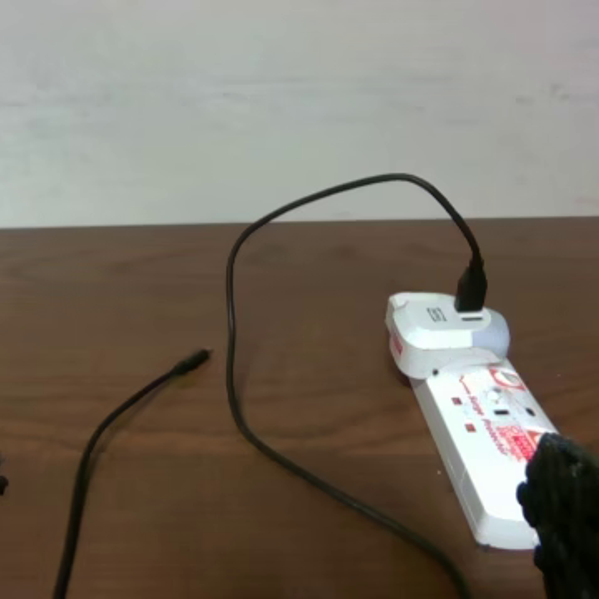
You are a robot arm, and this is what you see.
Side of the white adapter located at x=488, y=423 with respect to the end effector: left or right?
right

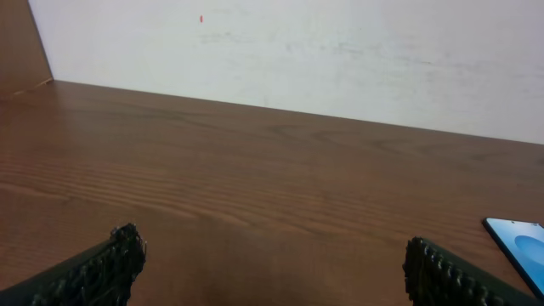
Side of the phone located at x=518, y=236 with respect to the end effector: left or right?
right

